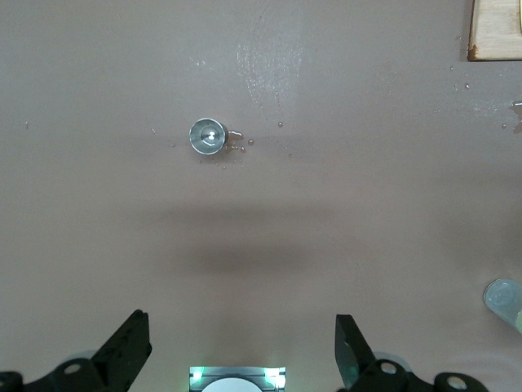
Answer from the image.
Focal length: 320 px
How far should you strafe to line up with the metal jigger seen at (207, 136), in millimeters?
left by 66 millimeters
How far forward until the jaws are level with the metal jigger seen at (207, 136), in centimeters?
about 27.3 centimeters
